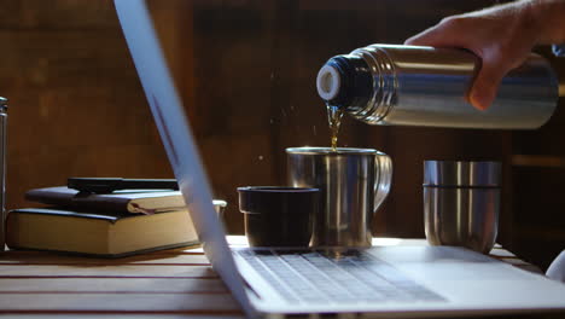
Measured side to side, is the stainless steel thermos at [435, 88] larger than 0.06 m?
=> yep
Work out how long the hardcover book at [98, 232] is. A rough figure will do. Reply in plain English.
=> The longest side of the hardcover book at [98, 232] is approximately 0.18 m.
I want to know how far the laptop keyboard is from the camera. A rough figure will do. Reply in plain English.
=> The laptop keyboard appears at a camera distance of 0.82 m.
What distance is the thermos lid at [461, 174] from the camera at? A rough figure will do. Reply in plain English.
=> The camera sees the thermos lid at [461, 174] at a depth of 1.01 m.
